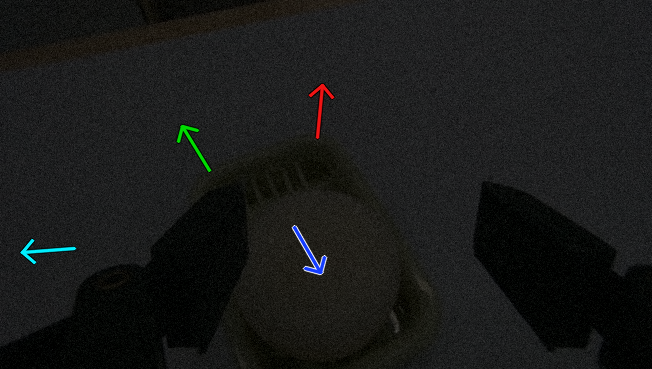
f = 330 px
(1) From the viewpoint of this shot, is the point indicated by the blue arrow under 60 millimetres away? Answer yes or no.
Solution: no
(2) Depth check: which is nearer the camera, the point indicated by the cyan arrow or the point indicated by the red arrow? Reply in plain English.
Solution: The point indicated by the cyan arrow is closest.
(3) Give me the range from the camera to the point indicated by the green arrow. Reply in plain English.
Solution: 234 millimetres.
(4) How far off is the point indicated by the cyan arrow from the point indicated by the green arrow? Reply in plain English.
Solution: Best guess: 115 millimetres.
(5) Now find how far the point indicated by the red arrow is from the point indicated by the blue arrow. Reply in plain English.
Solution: About 174 millimetres.
